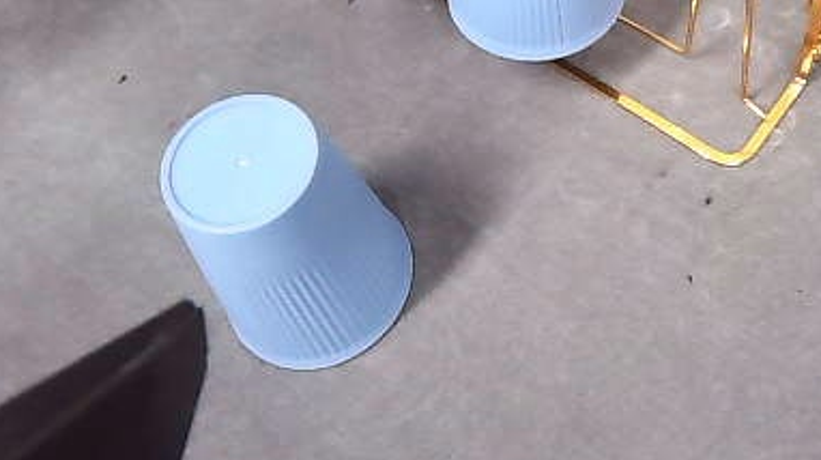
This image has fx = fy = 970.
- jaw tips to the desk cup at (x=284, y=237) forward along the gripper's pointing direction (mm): 192
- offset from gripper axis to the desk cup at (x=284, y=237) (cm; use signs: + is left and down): [8, 9]
